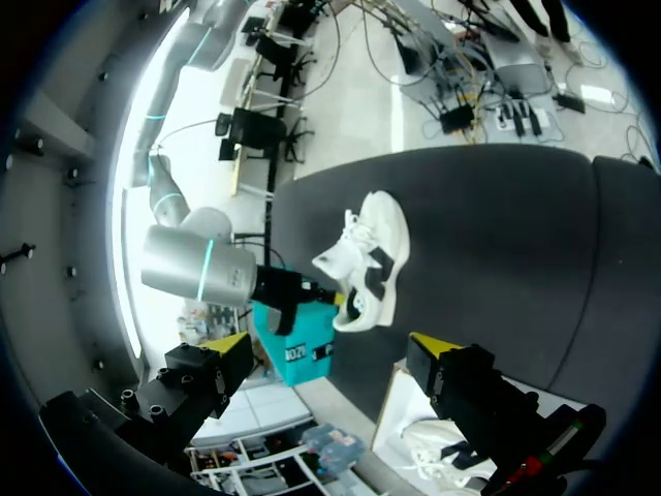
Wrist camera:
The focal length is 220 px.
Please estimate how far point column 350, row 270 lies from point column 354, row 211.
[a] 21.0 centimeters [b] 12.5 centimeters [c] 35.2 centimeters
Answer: [a] 21.0 centimeters
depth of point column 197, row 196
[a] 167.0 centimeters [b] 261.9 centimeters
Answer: [b] 261.9 centimeters
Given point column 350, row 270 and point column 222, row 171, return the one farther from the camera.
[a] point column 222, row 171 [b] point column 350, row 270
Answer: [a] point column 222, row 171
